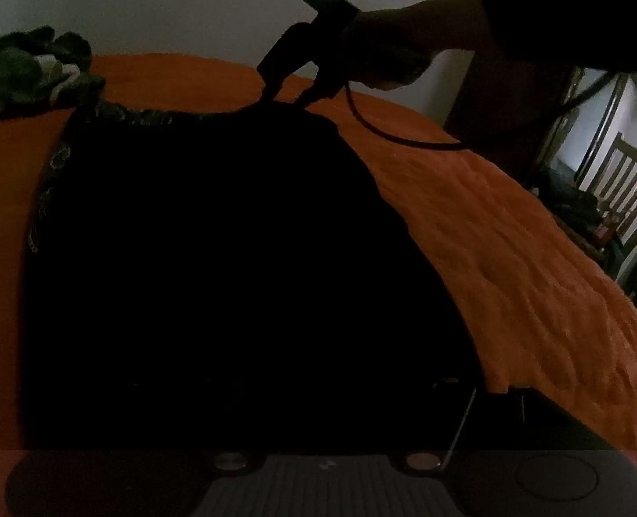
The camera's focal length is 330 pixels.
Prompt: From where this photo was taken, how far away is the surface at [504, 73]?
[A] 328 inches [B] 44 inches [C] 86 inches [D] 168 inches
Response: [B] 44 inches

Prompt: distance from the surface at [473, 91] to the orange bedspread at [506, 247]?
[A] 6 inches [B] 25 inches [C] 51 inches [D] 12 inches
Response: [C] 51 inches

Prompt: Work out how far the orange bedspread at [506, 247] is from the camera's viewpoint.
[A] 15 inches [B] 31 inches
Response: [A] 15 inches

